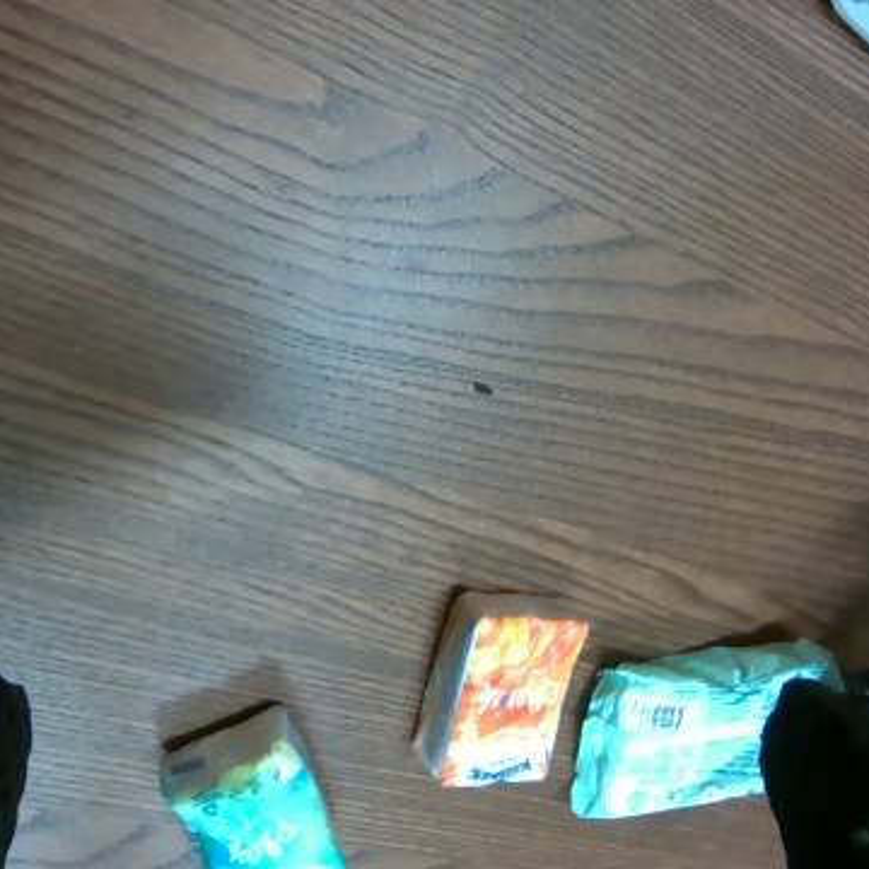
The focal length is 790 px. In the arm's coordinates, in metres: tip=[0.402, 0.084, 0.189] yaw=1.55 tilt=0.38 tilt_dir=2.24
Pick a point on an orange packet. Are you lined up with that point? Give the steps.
Orange packet: at (488, 722)
Going straight down, the gripper lands at: (222, 416)
Error right in the image ≈ 0.096 m
Error up in the image ≈ -0.122 m
Image right, in the arm's axes = (cos(yaw), sin(yaw)) = (cos(1.55), sin(1.55)) = (0.021, 1.000)
Image up, in the arm's axes = (-sin(yaw), cos(yaw)) = (-1.000, 0.021)
Move = error right * image right + error up * image up = 0.096 * (0.021, 1.000) + (-0.122) * (-1.000, 0.021) = (0.124, 0.093) m
Goal = tip + move = (0.402, 0.084) + (0.124, 0.093) = (0.526, 0.177) m
Length of the move = sqrt(0.124^2 + 0.093^2) = 0.155 m
Lined up (within 0.02 m)? 0.155 >= 0.02, so no
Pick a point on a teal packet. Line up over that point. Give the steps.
Teal packet: at (681, 708)
Going straight down, the gripper lands at: (222, 416)
Error right in the image ≈ 0.190 m
Error up in the image ≈ -0.134 m
Image right, in the arm's axes = (cos(yaw), sin(yaw)) = (cos(1.55), sin(1.55)) = (0.021, 1.000)
Image up, in the arm's axes = (-sin(yaw), cos(yaw)) = (-1.000, 0.021)
Move = error right * image right + error up * image up = 0.190 * (0.021, 1.000) + (-0.134) * (-1.000, 0.021) = (0.138, 0.187) m
Goal = tip + move = (0.402, 0.084) + (0.138, 0.187) = (0.540, 0.271) m
Length of the move = sqrt(0.138^2 + 0.187^2) = 0.232 m
Lined up before moving (within 0.02 m)? 0.232 >= 0.02, so no
